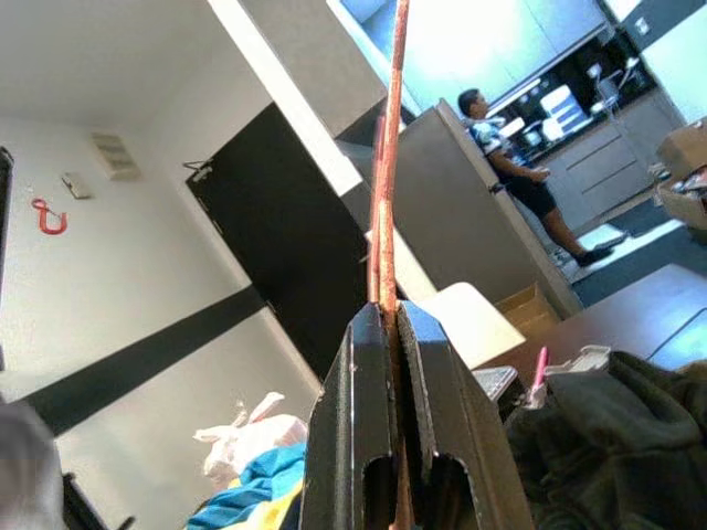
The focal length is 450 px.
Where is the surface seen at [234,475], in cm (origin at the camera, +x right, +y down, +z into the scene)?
(-18.4, 33.0, 68.3)

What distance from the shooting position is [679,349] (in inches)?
18.02

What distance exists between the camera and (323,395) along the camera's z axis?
8.5cm

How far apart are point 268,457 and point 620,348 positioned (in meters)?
0.43

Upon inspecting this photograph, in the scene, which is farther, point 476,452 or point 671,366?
point 671,366

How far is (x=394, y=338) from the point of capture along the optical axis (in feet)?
0.33

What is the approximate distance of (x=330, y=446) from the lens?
0.235 feet

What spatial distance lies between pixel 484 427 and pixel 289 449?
0.52 m

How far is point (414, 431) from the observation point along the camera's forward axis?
0.238 feet

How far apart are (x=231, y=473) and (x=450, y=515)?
2.358 ft

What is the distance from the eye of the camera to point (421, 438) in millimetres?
69

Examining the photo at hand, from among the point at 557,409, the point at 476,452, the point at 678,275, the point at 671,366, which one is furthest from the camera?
the point at 678,275

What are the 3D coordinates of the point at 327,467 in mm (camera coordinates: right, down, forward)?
(-4, 33, 70)

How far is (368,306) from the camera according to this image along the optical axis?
0.10m

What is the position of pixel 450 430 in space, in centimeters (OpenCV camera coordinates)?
(1.5, 2.7, 7.0)

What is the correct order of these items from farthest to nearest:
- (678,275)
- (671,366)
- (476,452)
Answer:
(678,275) → (671,366) → (476,452)

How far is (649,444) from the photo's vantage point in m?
0.23

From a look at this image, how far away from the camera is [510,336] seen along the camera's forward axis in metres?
1.11

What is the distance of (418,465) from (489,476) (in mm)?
11

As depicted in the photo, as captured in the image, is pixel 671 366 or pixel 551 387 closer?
pixel 551 387
